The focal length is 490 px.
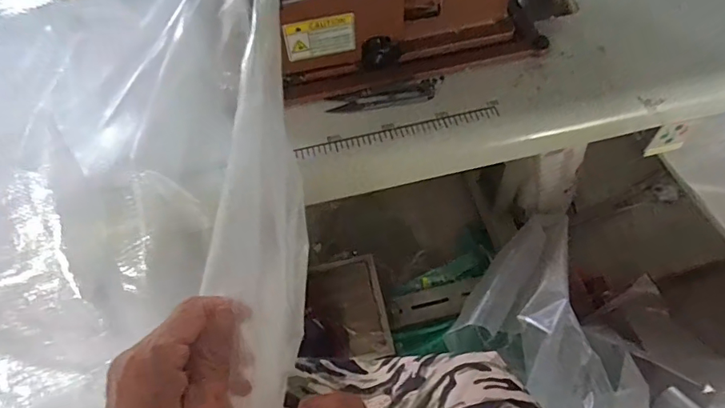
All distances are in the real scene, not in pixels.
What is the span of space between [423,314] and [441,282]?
8.1cm

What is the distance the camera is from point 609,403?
803 millimetres

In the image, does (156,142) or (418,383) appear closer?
(156,142)

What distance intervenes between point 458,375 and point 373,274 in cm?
41.9

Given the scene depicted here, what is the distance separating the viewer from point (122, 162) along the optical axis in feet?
1.294

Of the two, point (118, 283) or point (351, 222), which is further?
point (351, 222)

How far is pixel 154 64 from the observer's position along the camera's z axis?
40.5cm

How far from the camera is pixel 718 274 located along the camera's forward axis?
999 mm

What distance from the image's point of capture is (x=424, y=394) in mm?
656

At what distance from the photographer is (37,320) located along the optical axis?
387 millimetres

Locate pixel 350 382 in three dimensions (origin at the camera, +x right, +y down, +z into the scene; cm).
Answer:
(-1.8, 27.4, 75.4)

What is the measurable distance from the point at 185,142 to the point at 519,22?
0.351 meters

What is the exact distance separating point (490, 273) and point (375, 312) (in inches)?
9.74

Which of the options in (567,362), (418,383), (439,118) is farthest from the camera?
(567,362)

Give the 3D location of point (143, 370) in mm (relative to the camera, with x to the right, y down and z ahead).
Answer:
(-107, 82, 241)

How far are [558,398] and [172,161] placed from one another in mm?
736

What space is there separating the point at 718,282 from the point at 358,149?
0.940 meters

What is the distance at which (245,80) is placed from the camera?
36.1cm

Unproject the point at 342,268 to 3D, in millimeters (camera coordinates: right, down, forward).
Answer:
(-41, 133, 1021)

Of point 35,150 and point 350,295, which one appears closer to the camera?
point 35,150

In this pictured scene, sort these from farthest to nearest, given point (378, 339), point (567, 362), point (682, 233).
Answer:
point (682, 233) → point (378, 339) → point (567, 362)

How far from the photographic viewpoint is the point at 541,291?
88.5 cm

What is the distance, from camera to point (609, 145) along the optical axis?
4.120ft
